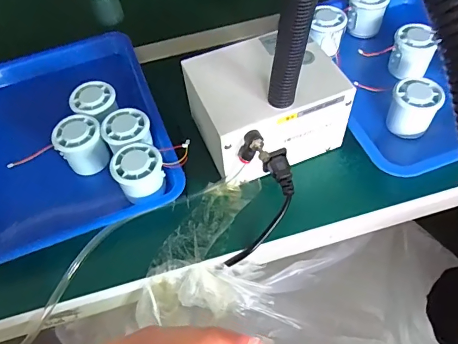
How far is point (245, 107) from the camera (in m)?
0.439
